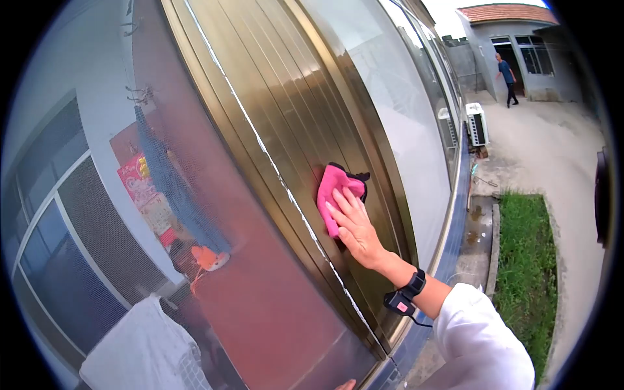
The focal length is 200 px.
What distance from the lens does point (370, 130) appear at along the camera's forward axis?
40.8 cm

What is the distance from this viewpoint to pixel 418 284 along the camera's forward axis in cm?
30.3

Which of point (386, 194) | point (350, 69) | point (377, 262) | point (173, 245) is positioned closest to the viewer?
point (377, 262)

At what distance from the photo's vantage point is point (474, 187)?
187.5 cm

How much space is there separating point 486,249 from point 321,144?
6.673 feet

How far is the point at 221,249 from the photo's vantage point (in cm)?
84.8

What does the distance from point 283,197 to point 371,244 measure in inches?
6.86

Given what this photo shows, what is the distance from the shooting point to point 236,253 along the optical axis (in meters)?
1.166

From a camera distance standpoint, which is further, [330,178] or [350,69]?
[350,69]

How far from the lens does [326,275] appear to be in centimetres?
32.4

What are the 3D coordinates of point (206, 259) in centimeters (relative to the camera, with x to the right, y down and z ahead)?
(-63.3, 39.9, 111.6)

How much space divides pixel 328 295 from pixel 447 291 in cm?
24.2

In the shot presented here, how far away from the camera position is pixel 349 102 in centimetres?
38.7

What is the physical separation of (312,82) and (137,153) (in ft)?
4.214

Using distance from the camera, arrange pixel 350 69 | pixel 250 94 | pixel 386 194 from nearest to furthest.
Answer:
1. pixel 250 94
2. pixel 350 69
3. pixel 386 194

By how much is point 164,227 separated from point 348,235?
137.9 cm

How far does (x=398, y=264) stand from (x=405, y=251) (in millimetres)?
234

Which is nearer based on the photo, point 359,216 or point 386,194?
point 359,216

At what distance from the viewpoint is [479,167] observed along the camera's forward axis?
7.135 ft

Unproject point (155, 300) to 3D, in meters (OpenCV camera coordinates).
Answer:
(-1.057, 0.727, 0.963)

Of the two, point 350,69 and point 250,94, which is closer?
point 250,94

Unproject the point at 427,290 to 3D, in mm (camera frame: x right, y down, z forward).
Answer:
(229, 177, 297)

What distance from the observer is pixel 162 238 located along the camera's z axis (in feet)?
3.790
